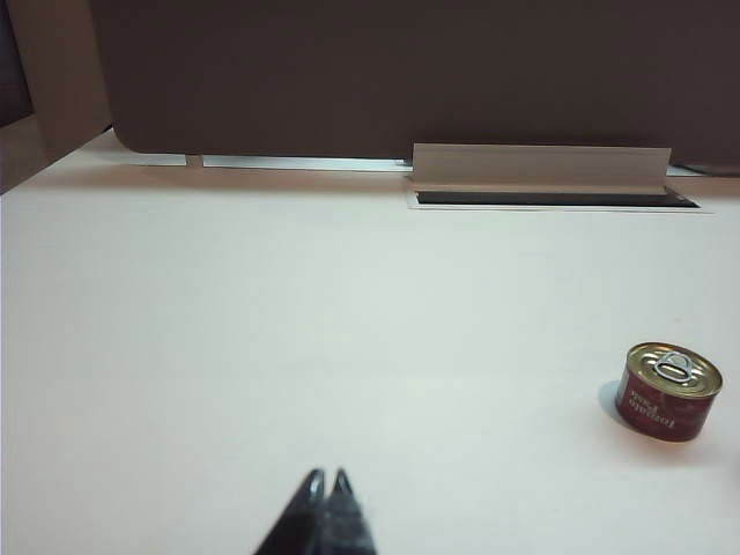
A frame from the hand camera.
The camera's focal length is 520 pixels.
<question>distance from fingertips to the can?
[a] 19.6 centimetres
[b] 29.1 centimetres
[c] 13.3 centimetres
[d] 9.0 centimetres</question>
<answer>[b] 29.1 centimetres</answer>
